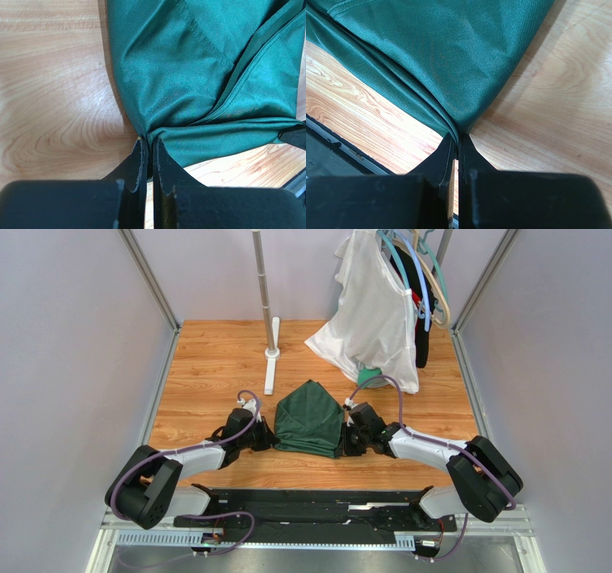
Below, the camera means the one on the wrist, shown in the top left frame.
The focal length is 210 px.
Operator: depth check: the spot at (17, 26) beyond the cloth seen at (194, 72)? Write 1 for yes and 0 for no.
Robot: 0
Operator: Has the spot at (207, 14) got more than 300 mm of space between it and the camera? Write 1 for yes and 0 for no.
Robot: 0
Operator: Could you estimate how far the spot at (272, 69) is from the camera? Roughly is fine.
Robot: 24 cm
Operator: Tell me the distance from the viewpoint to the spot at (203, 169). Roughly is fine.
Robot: 20 cm
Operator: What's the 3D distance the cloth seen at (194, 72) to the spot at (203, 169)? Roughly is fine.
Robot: 10 cm
